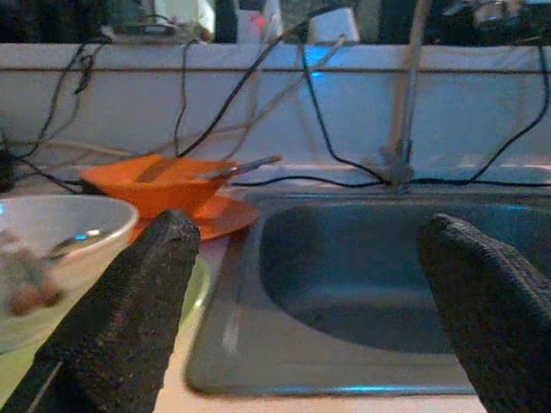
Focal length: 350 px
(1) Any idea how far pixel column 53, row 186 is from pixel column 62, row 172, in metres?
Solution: Close to 0.028 m.
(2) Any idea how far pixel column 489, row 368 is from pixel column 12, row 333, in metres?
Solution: Close to 0.226 m.
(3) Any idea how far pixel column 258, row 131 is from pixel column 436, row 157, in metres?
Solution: Close to 0.321 m.
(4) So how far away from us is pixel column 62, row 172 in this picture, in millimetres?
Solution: 603 mm.
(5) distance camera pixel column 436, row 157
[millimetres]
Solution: Looks like 622 mm.
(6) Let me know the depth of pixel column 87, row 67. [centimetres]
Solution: Its depth is about 53.0 cm.
